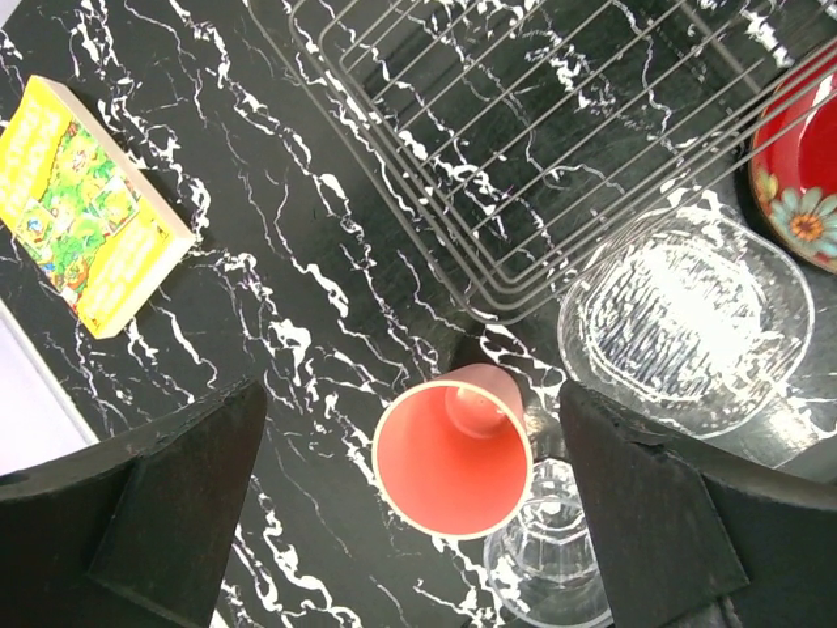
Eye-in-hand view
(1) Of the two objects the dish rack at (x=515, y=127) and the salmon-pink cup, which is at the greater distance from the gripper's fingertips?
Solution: The dish rack.
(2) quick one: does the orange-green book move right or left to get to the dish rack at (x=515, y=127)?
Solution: Right.
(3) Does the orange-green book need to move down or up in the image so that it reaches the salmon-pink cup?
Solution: Down.
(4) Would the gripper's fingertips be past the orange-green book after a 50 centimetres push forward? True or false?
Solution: True.
